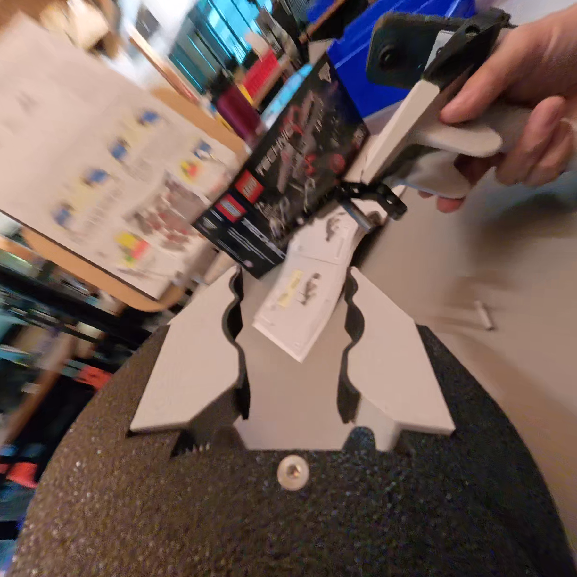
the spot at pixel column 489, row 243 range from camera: 20.8 centimetres
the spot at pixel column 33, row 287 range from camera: 62.9 centimetres
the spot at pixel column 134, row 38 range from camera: 500.3 centimetres
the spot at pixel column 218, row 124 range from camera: 46.8 centimetres
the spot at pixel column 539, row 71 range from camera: 15.0 centimetres
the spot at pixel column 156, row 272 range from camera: 40.5 centimetres
